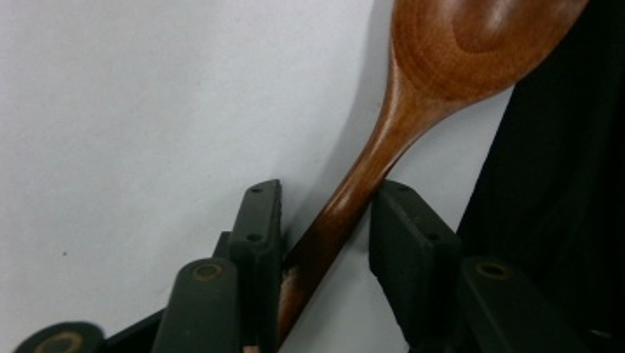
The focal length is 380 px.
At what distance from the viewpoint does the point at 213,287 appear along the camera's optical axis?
0.06 metres

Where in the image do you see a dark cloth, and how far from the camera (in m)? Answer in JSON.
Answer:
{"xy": [589, 237], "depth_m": 0.164}

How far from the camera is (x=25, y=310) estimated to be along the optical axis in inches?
4.20

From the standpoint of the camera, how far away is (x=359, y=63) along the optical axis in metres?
0.11

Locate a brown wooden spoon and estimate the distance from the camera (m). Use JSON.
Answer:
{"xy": [465, 35], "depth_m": 0.083}

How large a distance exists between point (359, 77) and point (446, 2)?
3.0 centimetres

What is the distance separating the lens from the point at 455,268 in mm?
70

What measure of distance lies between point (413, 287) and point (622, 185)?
12.7 centimetres

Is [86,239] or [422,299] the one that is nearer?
[422,299]

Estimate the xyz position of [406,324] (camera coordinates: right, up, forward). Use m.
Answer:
(0.019, -0.029, 0.075)

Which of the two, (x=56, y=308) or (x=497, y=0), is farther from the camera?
(x=56, y=308)

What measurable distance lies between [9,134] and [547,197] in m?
0.19

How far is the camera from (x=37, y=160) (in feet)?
0.34

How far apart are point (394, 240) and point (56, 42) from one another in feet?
0.34

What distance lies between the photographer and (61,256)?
10.6 cm

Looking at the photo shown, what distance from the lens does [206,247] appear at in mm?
108

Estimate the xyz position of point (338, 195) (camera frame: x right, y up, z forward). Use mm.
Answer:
(7, -5, 97)

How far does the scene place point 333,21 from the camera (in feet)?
0.34
